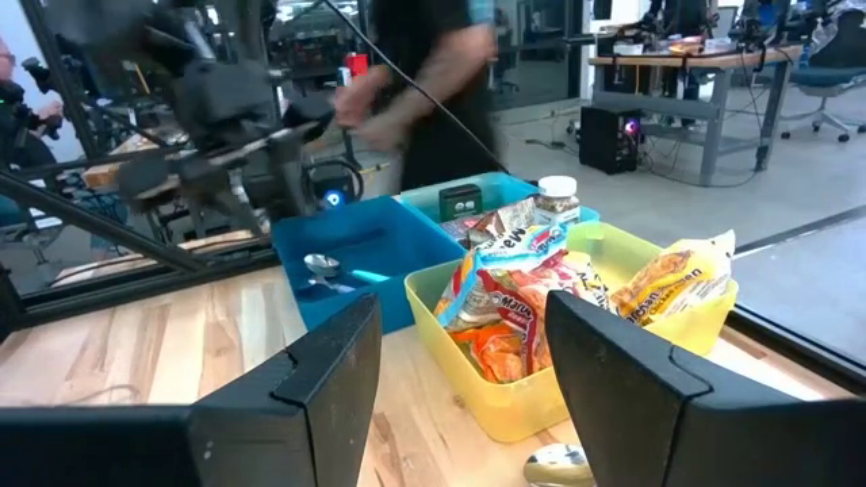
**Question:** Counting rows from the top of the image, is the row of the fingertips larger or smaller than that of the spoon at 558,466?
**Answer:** smaller

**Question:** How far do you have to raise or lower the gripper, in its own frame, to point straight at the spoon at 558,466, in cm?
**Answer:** down by 19

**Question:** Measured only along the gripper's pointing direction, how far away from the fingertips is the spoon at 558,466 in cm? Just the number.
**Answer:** 12

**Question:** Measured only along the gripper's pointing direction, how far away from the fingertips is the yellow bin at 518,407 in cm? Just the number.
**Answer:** 16

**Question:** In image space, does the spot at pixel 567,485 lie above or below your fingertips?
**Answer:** below

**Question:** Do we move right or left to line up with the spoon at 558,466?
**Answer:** right

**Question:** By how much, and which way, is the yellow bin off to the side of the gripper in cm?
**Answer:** right by 5

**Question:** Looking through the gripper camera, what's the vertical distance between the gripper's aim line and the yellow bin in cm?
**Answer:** down by 17

